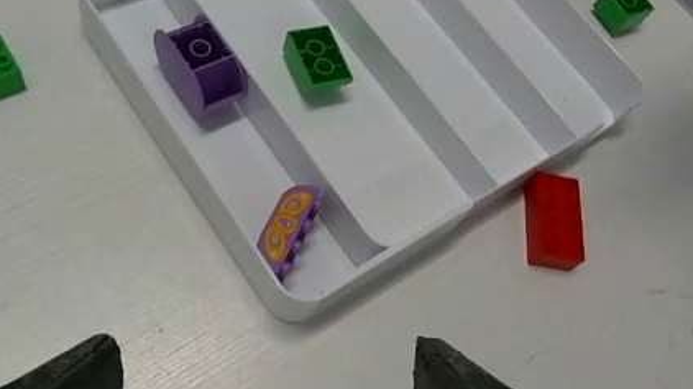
Would you be wrong to say the white tray at pixel (485, 79) is in neither the centre nor the left of the picture? -> no
Measuring x from the photo's centre, increasing to the right, is the white tray at pixel (485, 79)'s horizontal error positive or negative? -> positive
